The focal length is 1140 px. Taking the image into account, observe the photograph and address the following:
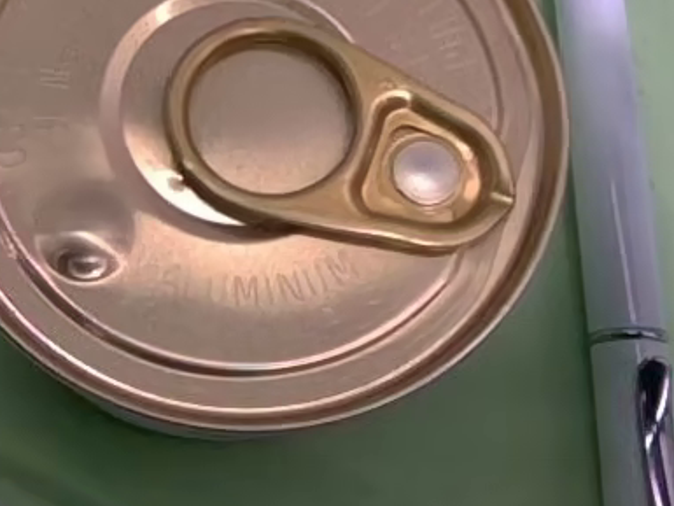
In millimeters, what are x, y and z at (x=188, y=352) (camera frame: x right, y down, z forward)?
(-14, 9, 109)

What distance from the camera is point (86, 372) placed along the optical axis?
10.8 cm

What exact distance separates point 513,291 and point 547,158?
0.048 ft

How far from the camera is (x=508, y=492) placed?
14.7cm

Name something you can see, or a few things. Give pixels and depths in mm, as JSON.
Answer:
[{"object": "pen", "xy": [611, 174], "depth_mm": 157}, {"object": "upright can", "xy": [240, 121], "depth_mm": 116}]

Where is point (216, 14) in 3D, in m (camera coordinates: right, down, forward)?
(-0.013, -0.025, 0.118)

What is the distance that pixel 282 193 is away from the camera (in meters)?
0.115

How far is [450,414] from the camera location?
148 millimetres

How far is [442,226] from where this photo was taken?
4.53 inches

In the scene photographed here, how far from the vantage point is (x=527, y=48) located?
123mm

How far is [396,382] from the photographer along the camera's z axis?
113 mm

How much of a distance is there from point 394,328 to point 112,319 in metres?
0.027

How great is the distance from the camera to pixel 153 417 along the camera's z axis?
4.28 inches

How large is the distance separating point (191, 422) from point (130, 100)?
0.033 m
